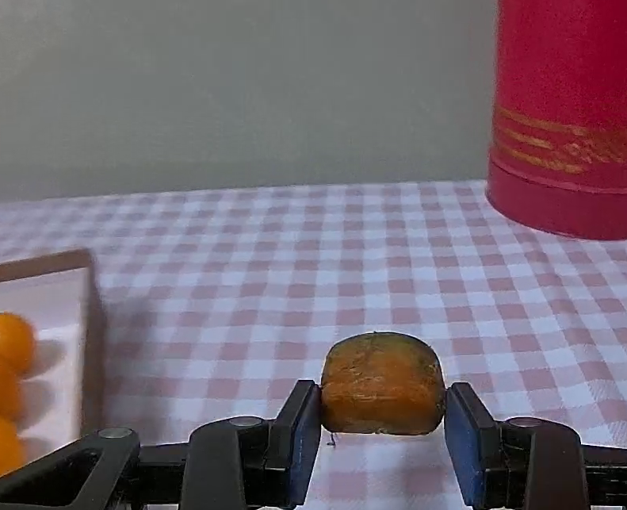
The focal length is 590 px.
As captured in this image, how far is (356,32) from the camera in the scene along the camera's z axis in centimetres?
47.4

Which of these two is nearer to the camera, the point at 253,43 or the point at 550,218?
the point at 550,218

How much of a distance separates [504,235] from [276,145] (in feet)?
0.75

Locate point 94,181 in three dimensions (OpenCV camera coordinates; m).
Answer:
(-0.217, -0.071, 0.555)

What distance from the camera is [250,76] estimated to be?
49.9cm

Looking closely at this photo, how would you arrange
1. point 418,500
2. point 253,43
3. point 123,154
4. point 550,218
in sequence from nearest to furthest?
point 418,500 < point 550,218 < point 253,43 < point 123,154

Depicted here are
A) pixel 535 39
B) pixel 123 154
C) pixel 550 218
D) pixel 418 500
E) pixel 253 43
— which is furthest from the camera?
pixel 123 154

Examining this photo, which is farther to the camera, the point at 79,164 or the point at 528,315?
the point at 79,164

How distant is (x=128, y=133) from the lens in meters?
0.53

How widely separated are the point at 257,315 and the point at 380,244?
107mm

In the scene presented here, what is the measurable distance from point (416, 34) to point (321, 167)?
0.14 metres

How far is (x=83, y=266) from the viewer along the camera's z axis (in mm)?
308

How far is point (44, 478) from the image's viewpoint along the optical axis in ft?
0.27

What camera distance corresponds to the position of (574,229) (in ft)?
1.24

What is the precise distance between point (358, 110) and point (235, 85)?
11.0 centimetres

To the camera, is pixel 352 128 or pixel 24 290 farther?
pixel 352 128

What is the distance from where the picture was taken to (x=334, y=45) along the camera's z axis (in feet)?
1.58

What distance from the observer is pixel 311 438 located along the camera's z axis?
0.13m

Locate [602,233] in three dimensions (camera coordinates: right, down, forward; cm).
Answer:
(19.6, -1.5, 37.1)

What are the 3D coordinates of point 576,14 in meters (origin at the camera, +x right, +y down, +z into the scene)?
(0.162, -0.153, 0.325)

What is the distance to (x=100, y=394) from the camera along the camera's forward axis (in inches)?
10.15

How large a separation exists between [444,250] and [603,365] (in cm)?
14.4

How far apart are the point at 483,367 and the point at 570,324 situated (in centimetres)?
6.3
